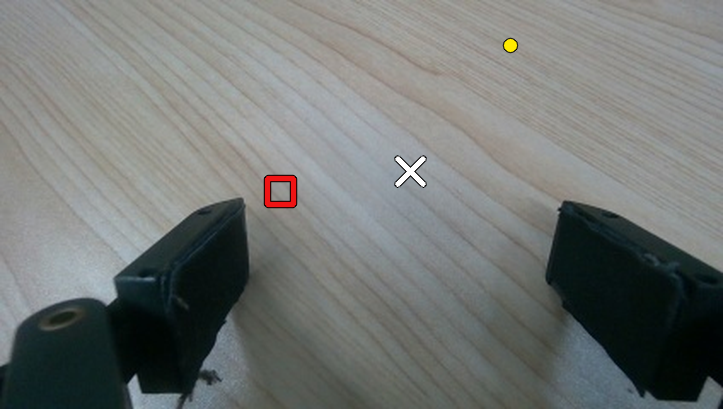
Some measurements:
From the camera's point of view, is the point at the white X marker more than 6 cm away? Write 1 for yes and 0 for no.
1

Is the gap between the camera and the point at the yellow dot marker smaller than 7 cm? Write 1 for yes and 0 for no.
0

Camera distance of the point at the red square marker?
~11.4 cm

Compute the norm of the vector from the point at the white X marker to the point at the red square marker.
~4.1 cm

